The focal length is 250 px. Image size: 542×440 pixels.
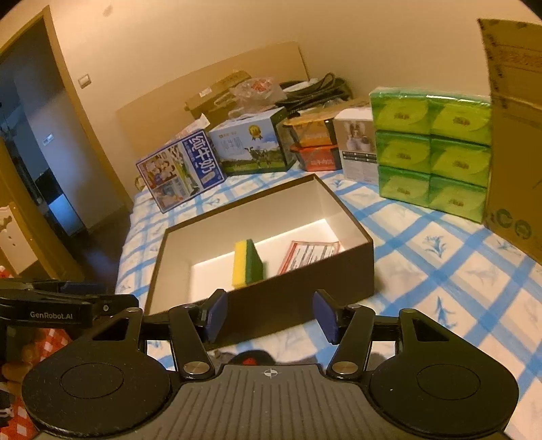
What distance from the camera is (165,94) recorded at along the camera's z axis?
1.33m

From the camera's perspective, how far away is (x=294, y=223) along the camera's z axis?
565 mm

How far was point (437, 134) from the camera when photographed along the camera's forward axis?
384 millimetres

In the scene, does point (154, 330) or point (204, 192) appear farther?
point (204, 192)

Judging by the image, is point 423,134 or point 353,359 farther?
point 423,134

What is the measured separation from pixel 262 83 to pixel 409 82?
2.522 ft

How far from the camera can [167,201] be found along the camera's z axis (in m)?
0.90

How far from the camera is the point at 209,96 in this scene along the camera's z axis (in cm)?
129.6

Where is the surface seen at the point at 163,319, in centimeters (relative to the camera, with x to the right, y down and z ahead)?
(-4.0, 3.2, 8.4)

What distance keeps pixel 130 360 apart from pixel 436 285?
1.384 feet

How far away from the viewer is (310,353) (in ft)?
1.10

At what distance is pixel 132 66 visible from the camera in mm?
1194

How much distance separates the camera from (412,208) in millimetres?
499

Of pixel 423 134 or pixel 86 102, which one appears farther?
pixel 86 102

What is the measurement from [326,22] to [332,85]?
1.408ft

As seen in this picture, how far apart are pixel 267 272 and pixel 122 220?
8.931 ft

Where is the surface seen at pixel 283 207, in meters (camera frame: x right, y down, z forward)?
(0.026, -0.057, 0.540)
